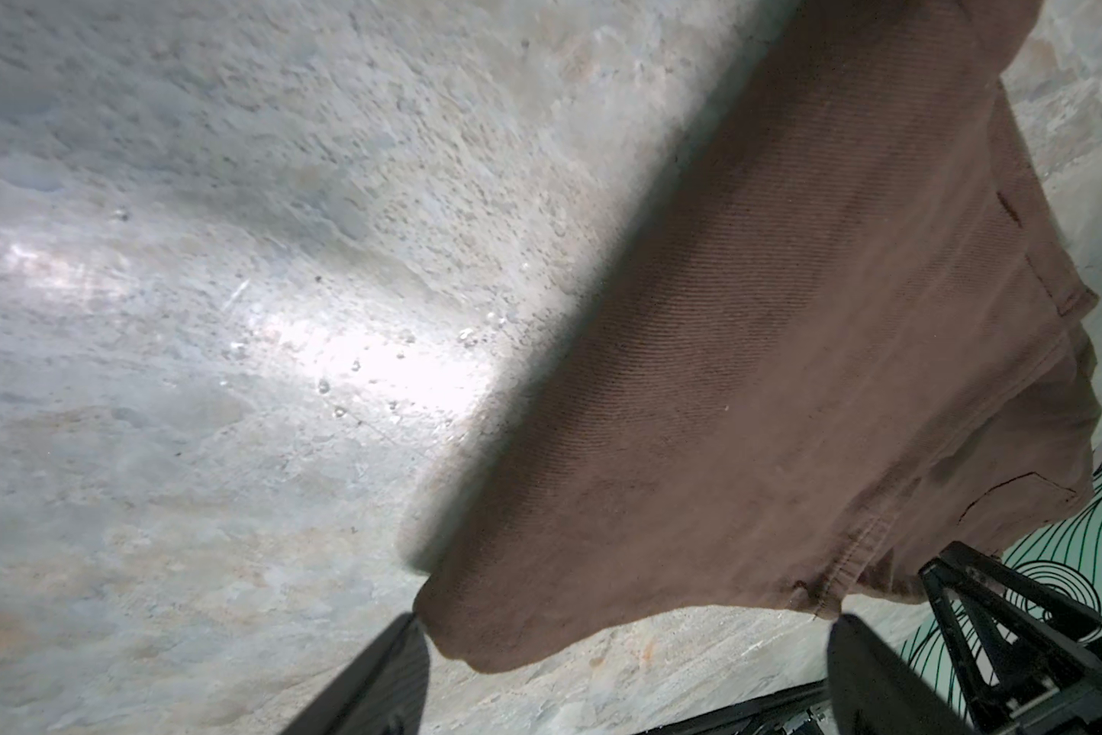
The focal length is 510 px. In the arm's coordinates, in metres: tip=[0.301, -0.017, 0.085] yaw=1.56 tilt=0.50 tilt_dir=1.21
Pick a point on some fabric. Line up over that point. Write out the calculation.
Fabric: at (817, 398)
Where the gripper would land: (496, 375)
Offset right in the picture ≈ 0.123 m
Offset up in the picture ≈ -0.046 m
Picture right, in the arm's axes = (cos(yaw), sin(yaw)) = (cos(1.56), sin(1.56)) = (0.011, 1.000)
Picture up, in the arm's axes = (-sin(yaw), cos(yaw)) = (-1.000, 0.011)
Move = offset right × picture right + offset up × picture up = 0.123 × (0.011, 1.000) + (-0.046) × (-1.000, 0.011) = (0.047, 0.122) m
New position = tip + move = (0.301, -0.017) + (0.047, 0.122) = (0.348, 0.105) m
Distance to move = √(0.047² + 0.122²) = 0.131 m
Lined up to begin with (within 0.02 m)? 0.131 ≥ 0.02, so no
